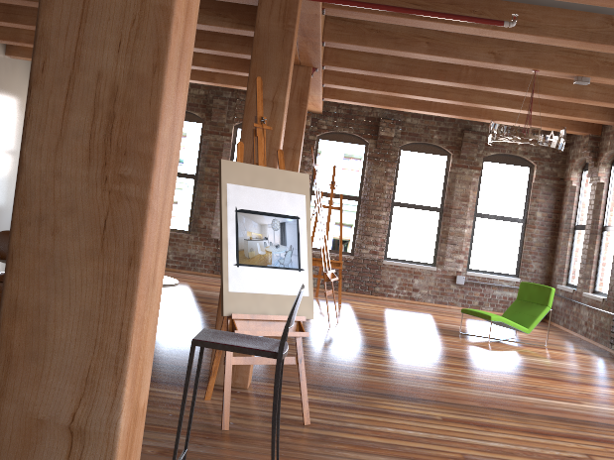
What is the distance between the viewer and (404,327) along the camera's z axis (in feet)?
37.8

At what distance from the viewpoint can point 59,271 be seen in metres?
1.88

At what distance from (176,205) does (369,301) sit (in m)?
3.91

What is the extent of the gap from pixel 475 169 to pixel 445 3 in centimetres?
797

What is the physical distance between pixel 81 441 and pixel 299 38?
7.54m

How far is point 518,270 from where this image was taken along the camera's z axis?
15.6 metres

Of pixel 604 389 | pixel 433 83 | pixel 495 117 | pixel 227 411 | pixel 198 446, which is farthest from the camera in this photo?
pixel 495 117

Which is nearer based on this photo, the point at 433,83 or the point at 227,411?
the point at 227,411

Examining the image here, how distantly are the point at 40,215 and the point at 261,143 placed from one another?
3.75 metres

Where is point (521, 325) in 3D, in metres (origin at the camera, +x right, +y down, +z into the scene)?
(2.80, 1.25, 11.42)

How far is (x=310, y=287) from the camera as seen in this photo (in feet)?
18.5

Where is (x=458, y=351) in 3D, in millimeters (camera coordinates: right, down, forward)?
(1713, 1371, 9876)

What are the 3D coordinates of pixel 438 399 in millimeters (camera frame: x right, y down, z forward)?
(1039, 1331, 6890)

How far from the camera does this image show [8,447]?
1892 mm

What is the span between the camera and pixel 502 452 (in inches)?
213

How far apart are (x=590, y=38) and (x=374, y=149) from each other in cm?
787

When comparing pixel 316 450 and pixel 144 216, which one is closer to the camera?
pixel 144 216

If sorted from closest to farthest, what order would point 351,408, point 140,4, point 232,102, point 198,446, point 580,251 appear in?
point 140,4 → point 198,446 → point 351,408 → point 580,251 → point 232,102

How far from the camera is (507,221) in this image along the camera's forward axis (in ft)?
51.2

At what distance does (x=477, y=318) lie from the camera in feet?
46.5

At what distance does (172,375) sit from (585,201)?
10040 mm

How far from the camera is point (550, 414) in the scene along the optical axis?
6.84 meters

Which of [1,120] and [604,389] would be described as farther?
[1,120]
